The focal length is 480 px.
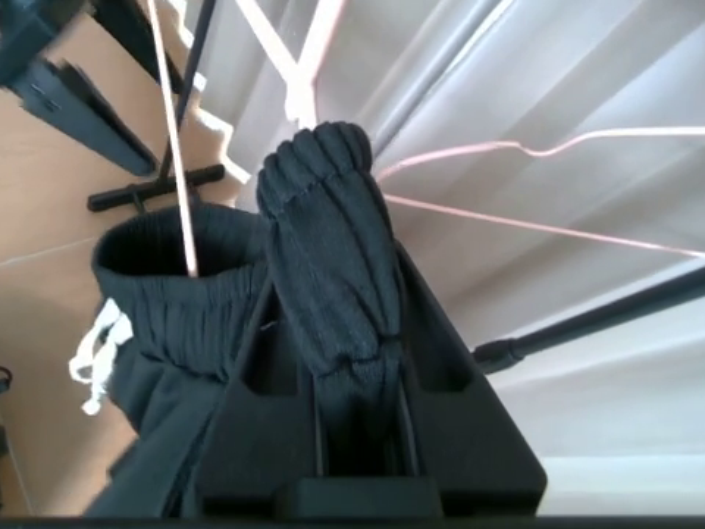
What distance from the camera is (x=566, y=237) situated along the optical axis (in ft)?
2.345

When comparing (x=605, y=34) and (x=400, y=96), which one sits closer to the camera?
(x=605, y=34)

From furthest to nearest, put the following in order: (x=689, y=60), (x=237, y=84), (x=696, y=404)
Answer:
(x=237, y=84) > (x=696, y=404) > (x=689, y=60)

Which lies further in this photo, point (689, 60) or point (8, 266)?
point (8, 266)

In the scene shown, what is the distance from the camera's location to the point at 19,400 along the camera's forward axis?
94.4cm

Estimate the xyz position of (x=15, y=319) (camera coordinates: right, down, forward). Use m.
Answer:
(-0.768, 0.126, 0.996)

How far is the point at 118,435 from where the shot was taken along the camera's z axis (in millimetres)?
1007

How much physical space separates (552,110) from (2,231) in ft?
3.871

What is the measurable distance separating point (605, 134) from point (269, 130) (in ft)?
2.508

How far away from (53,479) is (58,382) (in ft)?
0.662

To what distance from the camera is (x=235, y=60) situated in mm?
1140

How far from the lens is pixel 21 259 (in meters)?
1.044

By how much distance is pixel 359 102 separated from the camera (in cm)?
92.2

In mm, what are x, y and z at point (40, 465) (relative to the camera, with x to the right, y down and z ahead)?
(-655, 423, 920)

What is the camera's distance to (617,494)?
33.91 inches

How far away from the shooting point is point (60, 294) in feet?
3.461

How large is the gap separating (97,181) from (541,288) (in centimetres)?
108.5

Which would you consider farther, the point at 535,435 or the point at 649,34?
the point at 535,435

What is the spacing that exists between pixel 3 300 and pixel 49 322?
11.3 centimetres

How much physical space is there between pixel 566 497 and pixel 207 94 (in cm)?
131.2

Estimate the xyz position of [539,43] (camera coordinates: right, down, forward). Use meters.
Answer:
(0.235, -0.280, 0.620)

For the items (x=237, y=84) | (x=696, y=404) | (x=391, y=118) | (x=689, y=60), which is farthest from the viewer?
(x=237, y=84)

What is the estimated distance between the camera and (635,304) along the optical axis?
39.3 cm
